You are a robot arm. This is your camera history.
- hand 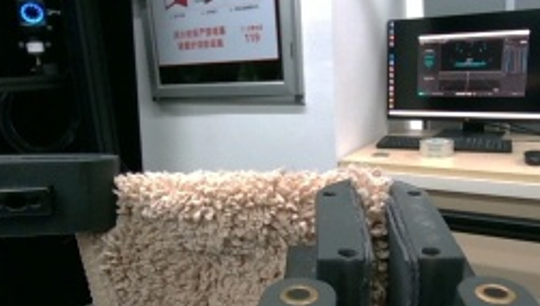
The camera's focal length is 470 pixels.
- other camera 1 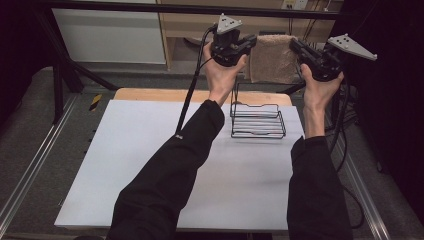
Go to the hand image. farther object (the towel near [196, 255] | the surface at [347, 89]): the surface at [347, 89]
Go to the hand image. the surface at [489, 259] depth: 4.2 feet
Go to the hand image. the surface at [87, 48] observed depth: 4.9 feet
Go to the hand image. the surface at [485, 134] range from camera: 5.3 feet
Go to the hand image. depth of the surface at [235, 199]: 0.5 feet
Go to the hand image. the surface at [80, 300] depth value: 6.4 feet
